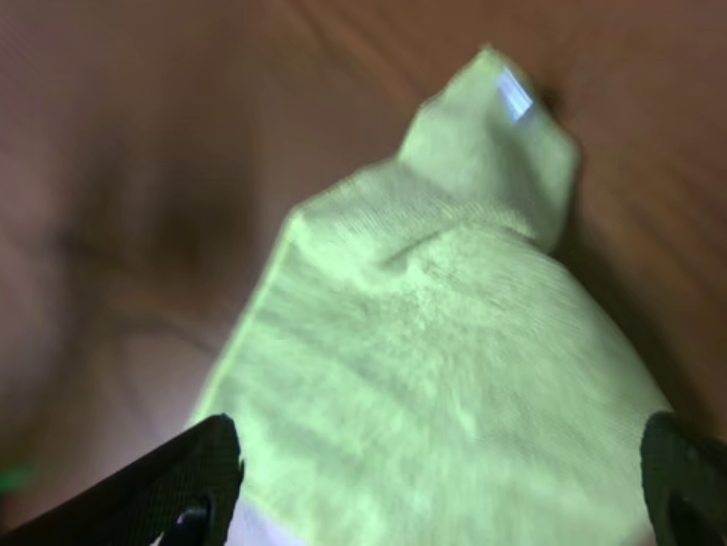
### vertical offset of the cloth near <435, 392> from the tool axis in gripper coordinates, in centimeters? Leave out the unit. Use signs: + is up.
-9.9

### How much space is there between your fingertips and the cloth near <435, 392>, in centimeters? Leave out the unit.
17.3

